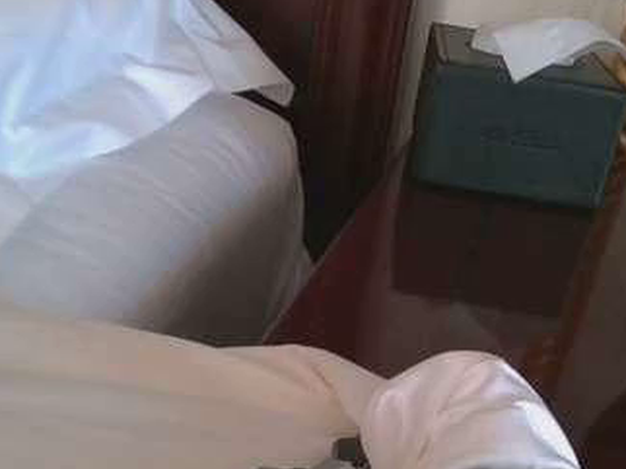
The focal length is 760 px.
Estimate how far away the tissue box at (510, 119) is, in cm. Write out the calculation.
True span ≈ 12.4 cm
Edges: (416, 99), (617, 142)
Apparent span = sqrt((617 - 416)^2 + (142 - 99)^2) = 206 px
Distance from the camera = focal length * true span / apparent span = 760 * 12.4 / 206 = 45.7 cm
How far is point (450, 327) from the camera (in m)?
0.348
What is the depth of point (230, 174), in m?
0.524
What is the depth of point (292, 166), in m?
0.618
